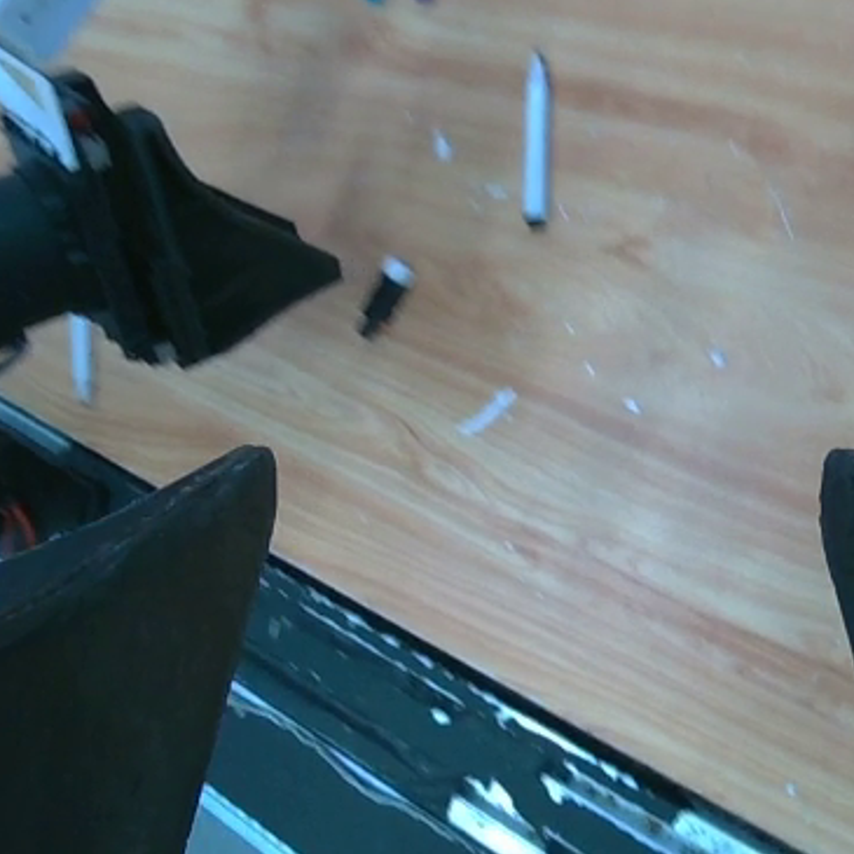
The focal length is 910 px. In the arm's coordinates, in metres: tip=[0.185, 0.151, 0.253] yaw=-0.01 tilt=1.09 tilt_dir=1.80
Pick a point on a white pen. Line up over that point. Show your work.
White pen: at (536, 141)
Going straight down, the gripper lands at: (782, 489)
Gap right in the image: about -0.106 m
Gap up in the image: about 0.161 m
Image right, in the arm's axes = (cos(yaw), sin(yaw)) = (cos(-0.01), sin(-0.01)) = (1.000, -0.010)
Image up, in the arm's axes = (-sin(yaw), cos(yaw)) = (0.010, 1.000)
Move = gap right * image right + gap up * image up = -0.106 * (1.000, -0.010) + 0.161 * (0.010, 1.000) = (-0.104, 0.162) m
Goal = tip + move = (0.185, 0.151) + (-0.104, 0.162) = (0.081, 0.313) m
Length of the move = sqrt((-0.104)^2 + 0.162^2) = 0.193 m
Lined up before the move (within 0.02 m)? 0.193 >= 0.02, so no
